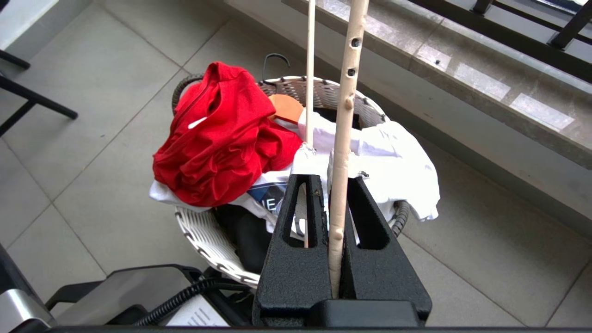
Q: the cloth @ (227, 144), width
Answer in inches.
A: around 8.1 in
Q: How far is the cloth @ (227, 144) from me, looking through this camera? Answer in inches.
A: around 15.9 in
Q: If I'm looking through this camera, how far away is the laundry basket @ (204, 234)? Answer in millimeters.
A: around 505 mm
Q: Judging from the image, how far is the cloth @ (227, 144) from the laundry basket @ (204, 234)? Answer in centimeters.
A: around 18.6 cm
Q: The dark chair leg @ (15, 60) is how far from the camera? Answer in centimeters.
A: around 114.1 cm
